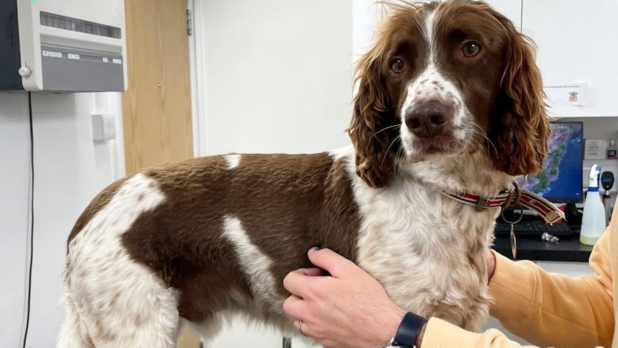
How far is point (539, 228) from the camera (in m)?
2.738
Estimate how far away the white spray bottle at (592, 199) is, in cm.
257.2
